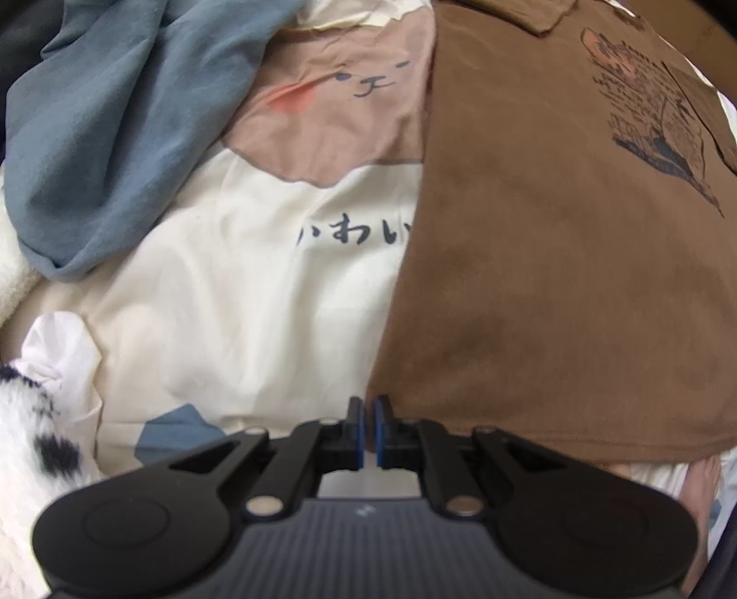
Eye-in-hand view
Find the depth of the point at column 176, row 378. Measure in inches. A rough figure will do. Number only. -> 6
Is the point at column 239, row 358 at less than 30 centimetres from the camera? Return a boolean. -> True
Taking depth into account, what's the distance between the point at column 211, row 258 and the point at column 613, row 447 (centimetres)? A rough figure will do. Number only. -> 26
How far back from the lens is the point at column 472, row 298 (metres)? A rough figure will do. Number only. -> 0.16
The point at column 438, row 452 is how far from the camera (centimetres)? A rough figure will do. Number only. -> 8
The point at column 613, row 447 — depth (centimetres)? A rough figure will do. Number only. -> 16
